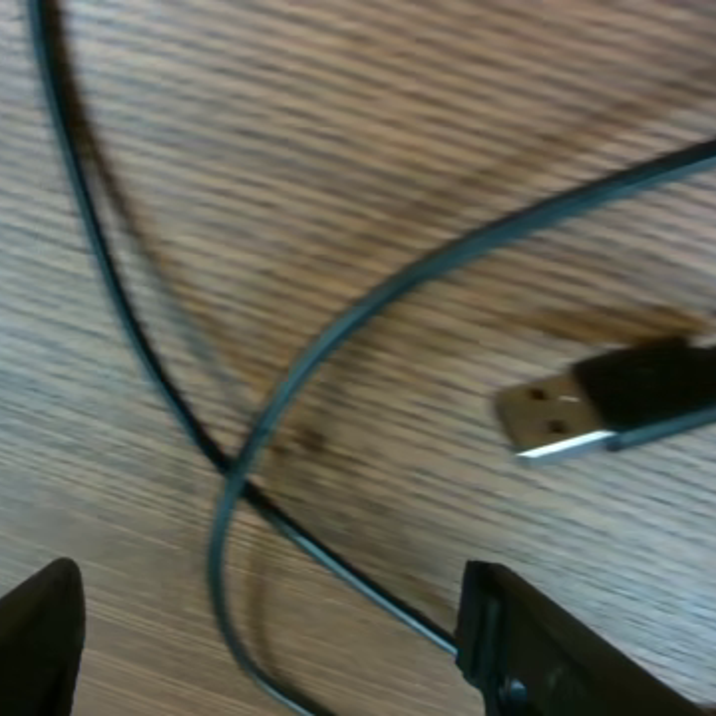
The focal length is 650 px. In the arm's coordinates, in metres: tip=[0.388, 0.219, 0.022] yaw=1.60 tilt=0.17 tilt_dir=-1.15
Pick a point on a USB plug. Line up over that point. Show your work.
USB plug: at (649, 390)
Going straight down, the gripper lands at: (309, 461)
Gap right in the picture: about 0.050 m
Gap up in the picture: about 0.029 m
Picture right, in the arm's axes = (cos(yaw), sin(yaw)) = (cos(1.60), sin(1.60)) = (-0.029, 1.000)
Picture up, in the arm's axes = (-sin(yaw), cos(yaw)) = (-1.000, -0.029)
Move = gap right * picture right + gap up * picture up = 0.050 * (-0.029, 1.000) + 0.029 * (-1.000, -0.029) = (-0.030, 0.049) m
Target = tip + move = (0.388, 0.219) + (-0.030, 0.049) = (0.358, 0.268) m
Length of the move = sqrt((-0.030)^2 + 0.049^2) = 0.057 m
Lined up before moving (within 0.02 m)? 0.057 >= 0.02, so no
